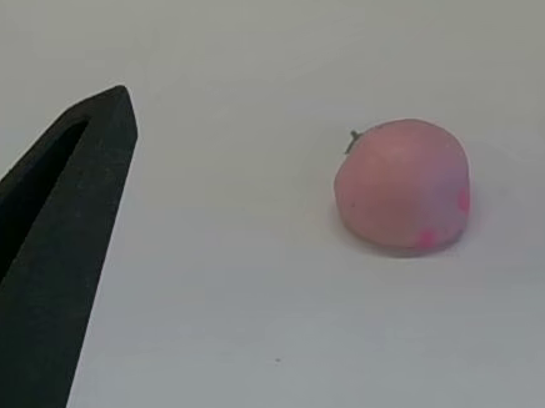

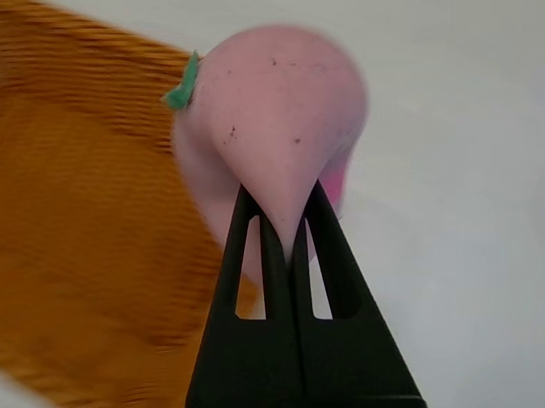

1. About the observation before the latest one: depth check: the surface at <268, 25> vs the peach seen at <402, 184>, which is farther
The surface at <268, 25> is more distant.
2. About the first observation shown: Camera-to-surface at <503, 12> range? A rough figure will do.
It's roughly 500 millimetres from the lens.
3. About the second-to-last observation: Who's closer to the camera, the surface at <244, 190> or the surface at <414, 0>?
Closer: the surface at <244, 190>
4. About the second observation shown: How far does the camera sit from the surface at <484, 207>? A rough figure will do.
Close to 322 millimetres.
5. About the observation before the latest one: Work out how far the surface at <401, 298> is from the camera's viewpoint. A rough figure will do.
It's 345 millimetres away.
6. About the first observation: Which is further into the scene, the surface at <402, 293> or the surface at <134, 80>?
The surface at <134, 80> is deeper.
